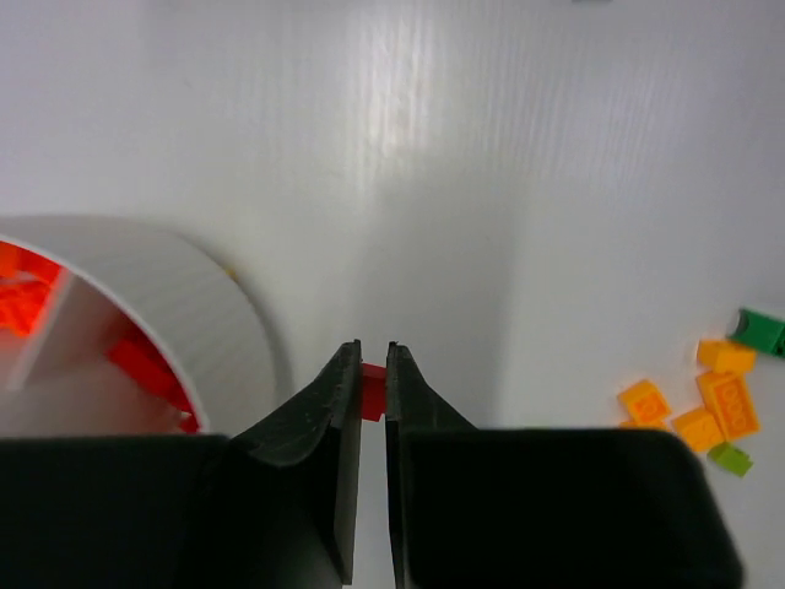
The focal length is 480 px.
For this image, determine the depth of the smaller green lego at x=734, y=460. Write numbers in words. twenty-three centimetres
Grasp planning: width of the orange lego at x=724, y=392? Write numbers in words. two centimetres
What is the direct line distance between the orange lego at x=724, y=392 and the smaller green lego at x=734, y=460? Write numbers in words. four centimetres
